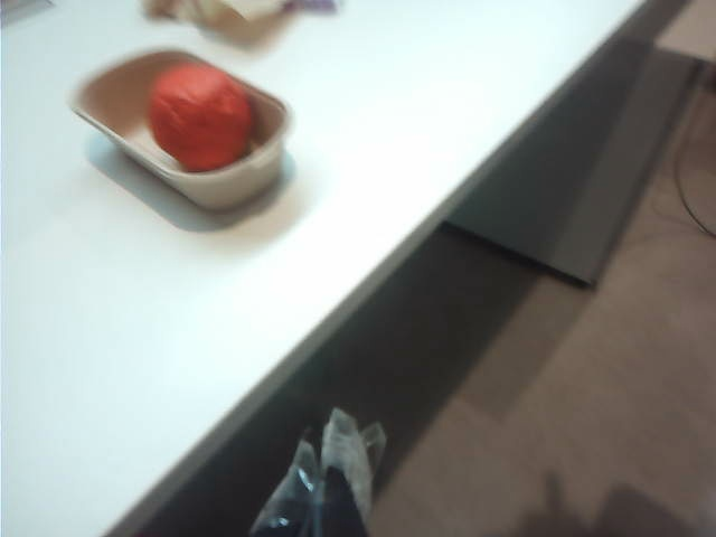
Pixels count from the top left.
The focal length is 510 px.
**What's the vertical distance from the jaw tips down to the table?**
7.2 in.

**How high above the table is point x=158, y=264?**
0.0 in.

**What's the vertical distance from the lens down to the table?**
11.0 in.

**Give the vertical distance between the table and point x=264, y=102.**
1.8 in.

